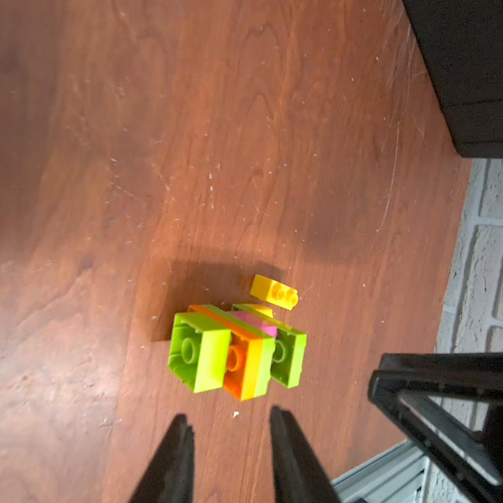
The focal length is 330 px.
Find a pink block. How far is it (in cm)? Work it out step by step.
Position in the image: (244, 315)
Opposite edges: (235, 311), (277, 333)
Apparent span = √((277 − 235)² + (333 − 311)²) = 47 px
Real span ≈ 3.0 cm
Distance = focal length × real span / apparent span = 330 × 3.0 / 47 = 21.1 cm
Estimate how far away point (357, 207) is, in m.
0.336
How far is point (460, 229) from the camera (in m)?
0.584
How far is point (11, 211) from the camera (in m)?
0.158
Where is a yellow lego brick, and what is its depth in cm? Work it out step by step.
Position in the image: (270, 291)
Opposite edges: (252, 284), (297, 301)
Apparent span = √((297 − 252)² + (301 − 284)²) = 48 px
Real span ≈ 3.7 cm
Distance = focal length × real span / apparent span = 330 × 3.7 / 48 = 25.4 cm
